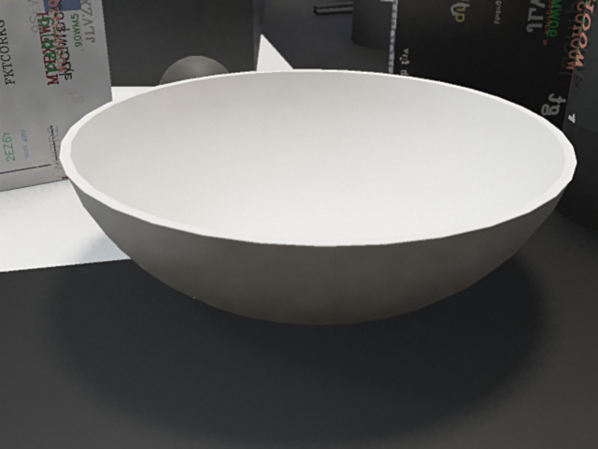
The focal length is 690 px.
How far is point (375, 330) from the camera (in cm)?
22.0
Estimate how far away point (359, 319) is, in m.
0.195
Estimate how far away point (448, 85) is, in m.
0.287
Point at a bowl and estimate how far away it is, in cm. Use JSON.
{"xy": [317, 187], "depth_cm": 29.8}
